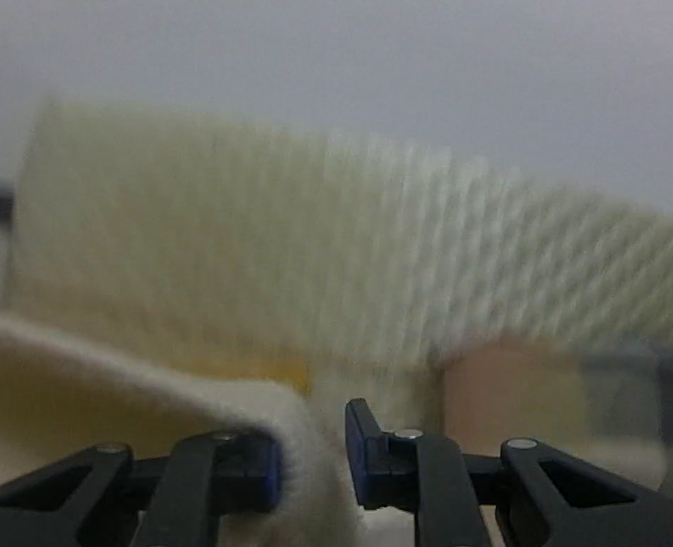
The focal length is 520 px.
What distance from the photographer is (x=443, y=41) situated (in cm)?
93.6

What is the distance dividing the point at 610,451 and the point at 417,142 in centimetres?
65.0

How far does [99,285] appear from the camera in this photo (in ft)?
2.937

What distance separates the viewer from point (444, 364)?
0.802 meters

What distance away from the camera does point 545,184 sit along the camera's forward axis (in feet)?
2.920

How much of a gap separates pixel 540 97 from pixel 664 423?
0.664 meters

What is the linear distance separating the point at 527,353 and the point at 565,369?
74mm

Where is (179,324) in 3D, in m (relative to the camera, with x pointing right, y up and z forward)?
(-0.280, -0.090, 0.899)

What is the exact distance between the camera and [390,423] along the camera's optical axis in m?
0.912

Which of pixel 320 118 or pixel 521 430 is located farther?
pixel 320 118

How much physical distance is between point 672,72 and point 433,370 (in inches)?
34.63

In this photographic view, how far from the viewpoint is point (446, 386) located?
30.64 inches

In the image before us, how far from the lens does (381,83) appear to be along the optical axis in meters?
0.944

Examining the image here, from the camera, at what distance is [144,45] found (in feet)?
3.078

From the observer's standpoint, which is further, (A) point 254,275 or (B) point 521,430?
(A) point 254,275

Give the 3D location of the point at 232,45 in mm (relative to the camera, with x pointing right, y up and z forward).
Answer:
(-200, 447, 938)
